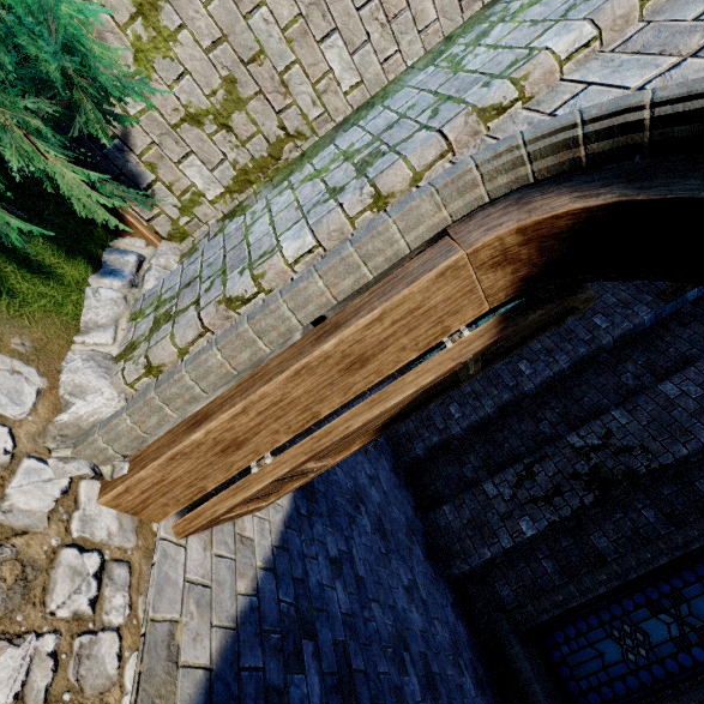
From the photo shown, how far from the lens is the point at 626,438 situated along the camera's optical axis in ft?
17.7

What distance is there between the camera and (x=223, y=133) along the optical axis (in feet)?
11.0

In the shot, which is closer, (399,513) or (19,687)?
(19,687)

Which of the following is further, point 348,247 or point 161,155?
point 161,155

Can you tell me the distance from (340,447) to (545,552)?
467 cm

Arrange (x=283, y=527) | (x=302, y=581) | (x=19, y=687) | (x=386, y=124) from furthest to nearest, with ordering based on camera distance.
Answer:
(x=283, y=527) > (x=302, y=581) > (x=386, y=124) > (x=19, y=687)

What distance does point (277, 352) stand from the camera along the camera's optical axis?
71.7 inches

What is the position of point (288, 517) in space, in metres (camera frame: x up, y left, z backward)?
(-1.35, 0.52, -3.10)

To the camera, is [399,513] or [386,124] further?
[399,513]

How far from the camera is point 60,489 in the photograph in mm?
1757

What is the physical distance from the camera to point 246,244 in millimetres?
2295

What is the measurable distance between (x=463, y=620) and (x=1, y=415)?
5814mm

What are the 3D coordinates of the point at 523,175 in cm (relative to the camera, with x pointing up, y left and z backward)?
(64, -63, -140)

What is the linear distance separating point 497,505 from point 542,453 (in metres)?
1.08

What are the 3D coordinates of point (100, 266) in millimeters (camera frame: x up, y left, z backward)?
(650, 1936, -3033)

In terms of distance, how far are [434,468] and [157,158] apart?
6161mm

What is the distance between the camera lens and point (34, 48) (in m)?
1.91

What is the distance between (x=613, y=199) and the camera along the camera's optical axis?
1258mm

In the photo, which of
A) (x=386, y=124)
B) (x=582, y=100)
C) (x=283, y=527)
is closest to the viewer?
(x=582, y=100)

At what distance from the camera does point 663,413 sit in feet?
17.5

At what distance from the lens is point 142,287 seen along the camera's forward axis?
3.04 m

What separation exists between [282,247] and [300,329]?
551 millimetres

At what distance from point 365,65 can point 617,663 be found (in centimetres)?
723
